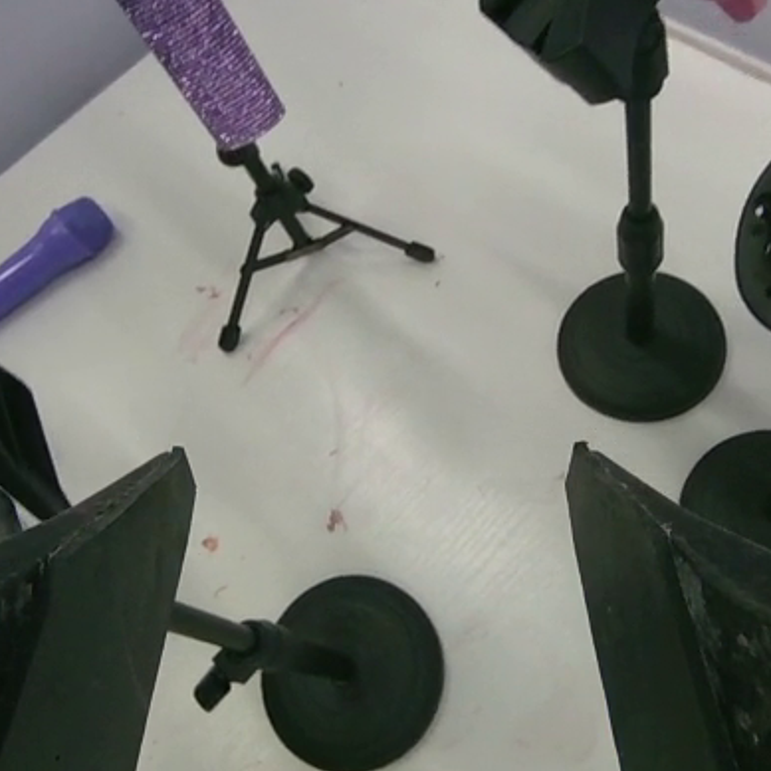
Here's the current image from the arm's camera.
If the gripper slid straight sideways into the black mount seen at x=280, y=205, which side of the black mount seen at x=280, y=205, as the camera sees it, would not take the hit, right or left?
left
In a left-right flipped copy of this image, is the gripper to the left or right of the black mount seen at x=280, y=205?
left
